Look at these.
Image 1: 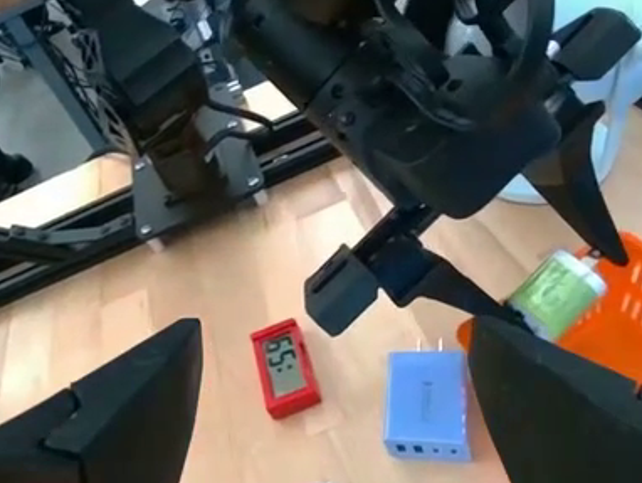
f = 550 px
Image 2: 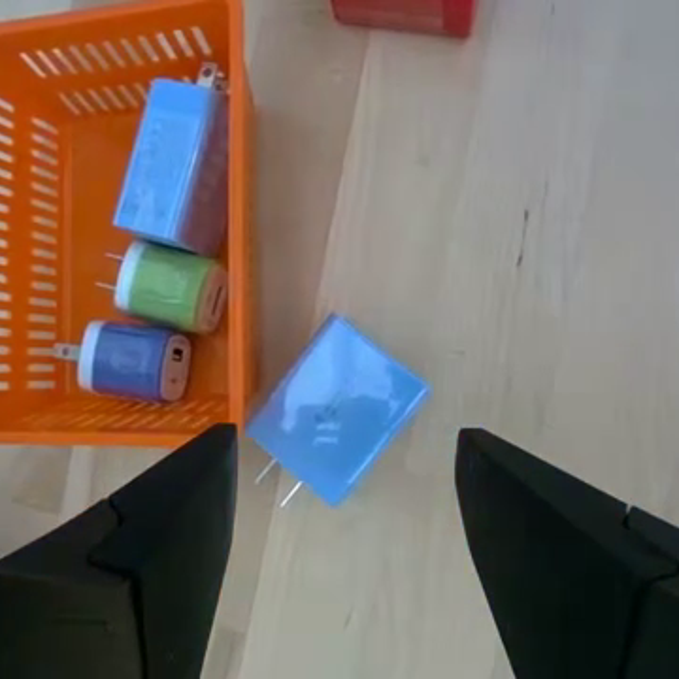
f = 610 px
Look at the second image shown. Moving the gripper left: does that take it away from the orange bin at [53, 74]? No
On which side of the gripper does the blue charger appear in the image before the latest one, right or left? right
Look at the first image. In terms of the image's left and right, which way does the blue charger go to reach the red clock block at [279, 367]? left
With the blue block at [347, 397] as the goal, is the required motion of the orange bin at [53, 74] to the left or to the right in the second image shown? right
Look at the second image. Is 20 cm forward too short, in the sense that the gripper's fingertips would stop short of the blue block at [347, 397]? No
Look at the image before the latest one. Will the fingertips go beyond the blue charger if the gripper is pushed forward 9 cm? No
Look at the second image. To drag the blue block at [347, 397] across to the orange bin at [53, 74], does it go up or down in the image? up
